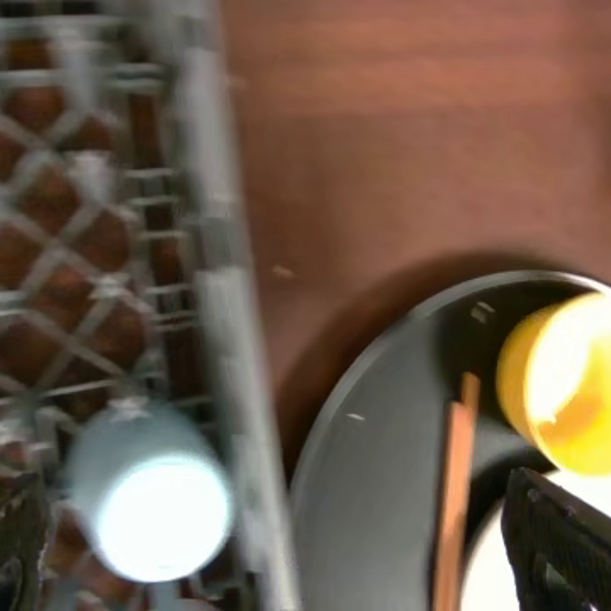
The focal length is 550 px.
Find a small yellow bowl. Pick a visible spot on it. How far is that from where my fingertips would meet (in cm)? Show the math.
Where the fingertips would meet: pixel (274, 501), depth ≈ 9.5 cm
Small yellow bowl: pixel (588, 381), depth ≈ 40.2 cm
Forward = object depth - fingertip depth = 40.2 - 9.5 = 30.7 cm
Right of the fingertips ≈ 22.6 cm
Down from the fingertips ≈ 2.1 cm
Straight-line distance = sqrt(forward^2 + right^2 + down^2) = sqrt(30.7^2 + 22.6^2 + 2.1^2) = 38.2 cm
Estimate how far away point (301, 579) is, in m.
0.35
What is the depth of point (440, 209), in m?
0.38
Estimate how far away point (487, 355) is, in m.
0.39
